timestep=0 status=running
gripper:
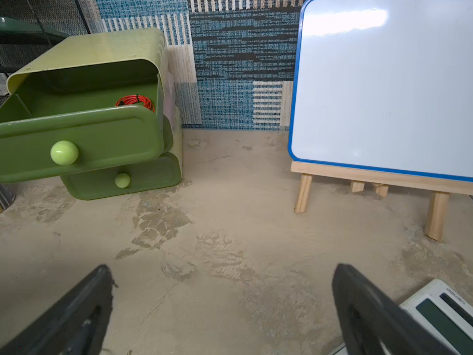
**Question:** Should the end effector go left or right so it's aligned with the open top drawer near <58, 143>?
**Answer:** left

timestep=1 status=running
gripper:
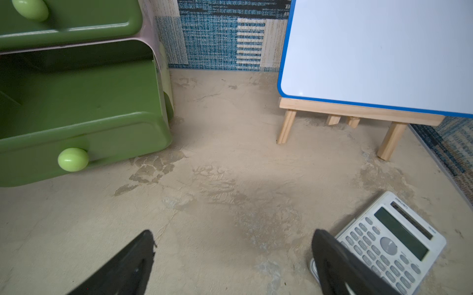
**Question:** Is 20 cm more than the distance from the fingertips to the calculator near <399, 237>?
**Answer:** No.

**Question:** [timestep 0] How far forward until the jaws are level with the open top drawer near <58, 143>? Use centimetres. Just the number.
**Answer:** 15.5

